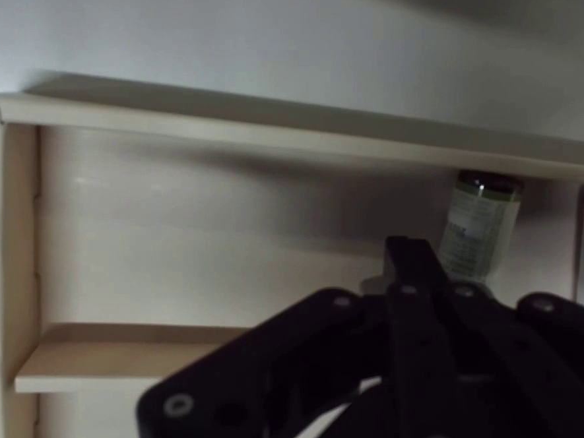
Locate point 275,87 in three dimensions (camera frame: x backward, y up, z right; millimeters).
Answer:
(-168, 46, -6)

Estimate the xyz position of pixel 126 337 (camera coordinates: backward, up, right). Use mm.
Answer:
(-185, -44, -61)

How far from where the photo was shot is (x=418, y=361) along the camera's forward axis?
0.091 meters

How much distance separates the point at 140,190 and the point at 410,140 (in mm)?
98

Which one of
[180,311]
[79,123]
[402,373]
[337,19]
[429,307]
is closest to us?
[402,373]

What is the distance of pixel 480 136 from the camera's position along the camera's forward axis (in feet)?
0.598

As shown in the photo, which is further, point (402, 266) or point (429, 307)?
point (402, 266)

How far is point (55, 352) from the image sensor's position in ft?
0.568

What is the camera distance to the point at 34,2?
5.92 inches

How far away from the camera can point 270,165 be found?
17.3 cm

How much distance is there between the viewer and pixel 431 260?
14.6cm

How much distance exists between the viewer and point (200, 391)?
0.297 feet

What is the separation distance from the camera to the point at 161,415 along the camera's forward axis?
0.277 ft

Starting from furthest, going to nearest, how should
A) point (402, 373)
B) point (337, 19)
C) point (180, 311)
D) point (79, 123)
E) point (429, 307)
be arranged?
point (180, 311)
point (337, 19)
point (79, 123)
point (429, 307)
point (402, 373)

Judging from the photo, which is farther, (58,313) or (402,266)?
(58,313)

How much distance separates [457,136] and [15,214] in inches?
5.96

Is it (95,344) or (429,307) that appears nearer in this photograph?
(429,307)

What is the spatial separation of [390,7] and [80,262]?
0.140 meters

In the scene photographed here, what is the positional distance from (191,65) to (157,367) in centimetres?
10.6

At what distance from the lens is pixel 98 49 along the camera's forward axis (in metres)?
0.157

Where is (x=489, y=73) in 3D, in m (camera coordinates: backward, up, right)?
(-0.178, 0.055, 0.075)

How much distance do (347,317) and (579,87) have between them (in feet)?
0.471

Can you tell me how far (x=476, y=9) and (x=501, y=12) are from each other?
0.010 m
